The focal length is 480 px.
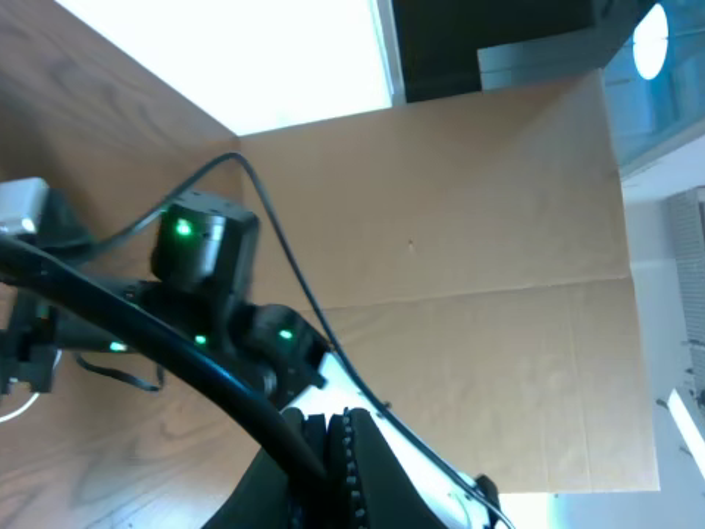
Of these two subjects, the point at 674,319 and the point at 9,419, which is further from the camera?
the point at 674,319

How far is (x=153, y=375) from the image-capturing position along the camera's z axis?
25.76 inches

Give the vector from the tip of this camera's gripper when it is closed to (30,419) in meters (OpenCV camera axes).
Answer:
(-0.307, 0.117, 0.347)

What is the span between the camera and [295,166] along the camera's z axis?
105.3cm

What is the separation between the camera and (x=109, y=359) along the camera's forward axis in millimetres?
567

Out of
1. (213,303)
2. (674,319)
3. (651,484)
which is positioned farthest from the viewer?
(674,319)

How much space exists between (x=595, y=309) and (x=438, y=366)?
323mm

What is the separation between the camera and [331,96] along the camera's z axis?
0.932 meters

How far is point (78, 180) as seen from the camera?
0.546 metres

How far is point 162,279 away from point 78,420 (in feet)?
0.965

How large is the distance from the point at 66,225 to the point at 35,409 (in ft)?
0.887

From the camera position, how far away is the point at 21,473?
1.395ft

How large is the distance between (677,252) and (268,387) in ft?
10.947

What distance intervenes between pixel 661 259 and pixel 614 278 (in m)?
2.470

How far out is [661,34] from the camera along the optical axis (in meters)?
2.587

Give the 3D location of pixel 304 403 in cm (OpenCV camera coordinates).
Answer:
(-3.3, 9.5, 32.6)

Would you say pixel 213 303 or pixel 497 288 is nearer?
pixel 213 303

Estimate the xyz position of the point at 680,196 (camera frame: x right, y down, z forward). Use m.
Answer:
(1.924, -0.401, 2.890)

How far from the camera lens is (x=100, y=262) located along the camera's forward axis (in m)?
0.567

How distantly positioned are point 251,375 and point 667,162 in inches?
100.33

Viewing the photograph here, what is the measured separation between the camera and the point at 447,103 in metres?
1.002

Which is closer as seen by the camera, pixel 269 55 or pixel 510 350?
pixel 269 55

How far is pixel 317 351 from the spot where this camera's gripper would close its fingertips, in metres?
0.279

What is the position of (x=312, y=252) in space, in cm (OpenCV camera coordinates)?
(-9.0, -2.7, 104.4)

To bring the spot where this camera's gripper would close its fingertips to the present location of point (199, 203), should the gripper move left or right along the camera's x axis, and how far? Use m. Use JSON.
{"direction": "left", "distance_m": 0.103}

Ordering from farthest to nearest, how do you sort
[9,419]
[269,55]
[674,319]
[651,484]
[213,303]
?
[674,319] → [651,484] → [269,55] → [9,419] → [213,303]

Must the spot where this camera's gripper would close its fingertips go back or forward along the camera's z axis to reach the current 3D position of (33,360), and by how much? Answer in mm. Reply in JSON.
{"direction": "forward", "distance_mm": 188}
